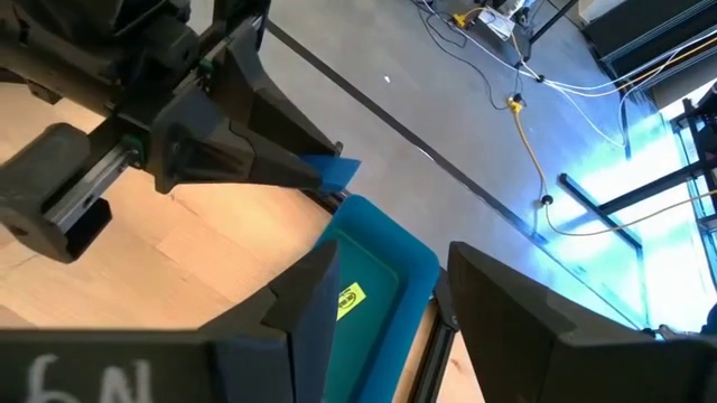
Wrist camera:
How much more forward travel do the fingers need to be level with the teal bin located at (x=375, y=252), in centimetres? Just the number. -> 28.6
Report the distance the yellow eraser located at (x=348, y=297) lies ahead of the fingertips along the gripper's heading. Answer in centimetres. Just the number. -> 23.4
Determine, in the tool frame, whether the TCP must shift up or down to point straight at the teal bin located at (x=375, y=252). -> down
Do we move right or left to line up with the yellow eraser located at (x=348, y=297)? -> left
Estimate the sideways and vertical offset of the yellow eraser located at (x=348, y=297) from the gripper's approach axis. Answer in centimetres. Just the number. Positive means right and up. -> [-2.0, -17.9]
